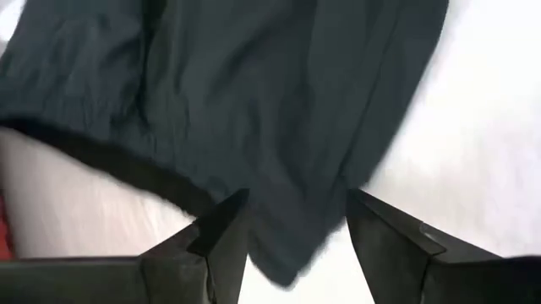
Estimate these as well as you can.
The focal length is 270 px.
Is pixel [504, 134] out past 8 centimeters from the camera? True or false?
True.

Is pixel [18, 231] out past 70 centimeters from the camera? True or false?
False.

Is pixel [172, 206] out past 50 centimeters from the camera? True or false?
False.

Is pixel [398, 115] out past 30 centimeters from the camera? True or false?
False.

